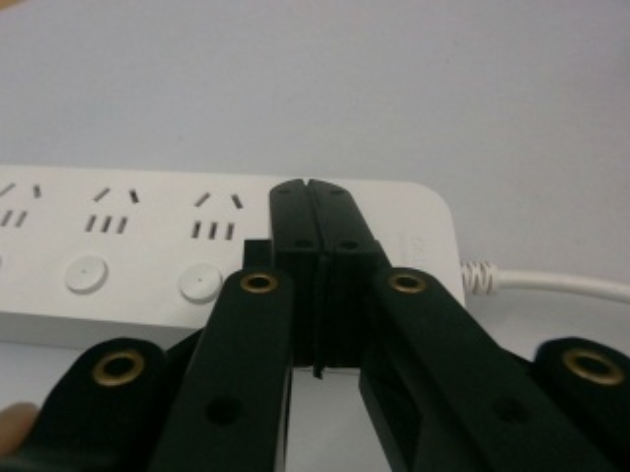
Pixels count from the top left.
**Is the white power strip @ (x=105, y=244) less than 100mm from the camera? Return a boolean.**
False

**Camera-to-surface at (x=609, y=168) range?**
Approximately 221mm

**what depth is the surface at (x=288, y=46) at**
Approximately 283mm

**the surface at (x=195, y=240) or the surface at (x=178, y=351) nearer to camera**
The surface at (x=178, y=351)

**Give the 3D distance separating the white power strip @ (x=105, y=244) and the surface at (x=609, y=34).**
Approximately 322mm

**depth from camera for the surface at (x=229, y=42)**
Approximately 287mm

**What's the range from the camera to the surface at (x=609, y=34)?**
Approximately 286mm

